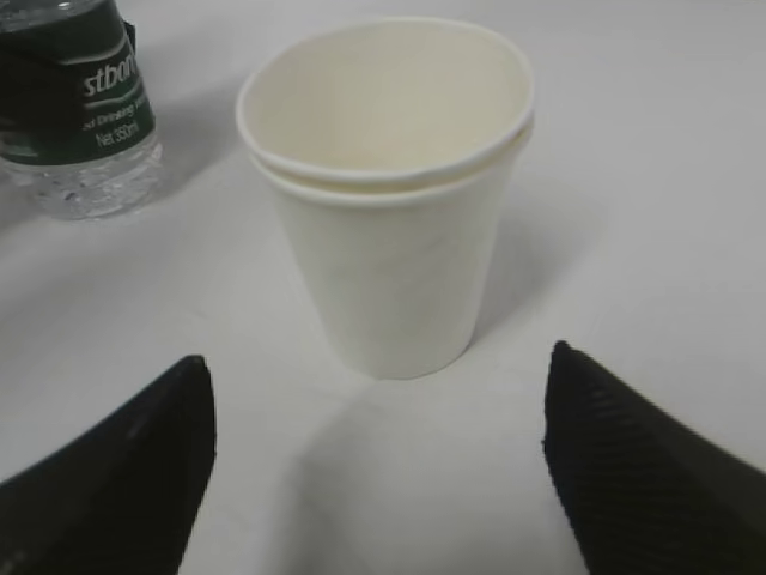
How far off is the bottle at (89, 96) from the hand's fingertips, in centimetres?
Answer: 17.7 centimetres
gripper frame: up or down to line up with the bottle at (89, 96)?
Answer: up
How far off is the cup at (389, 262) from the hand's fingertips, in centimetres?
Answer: 3.7 centimetres
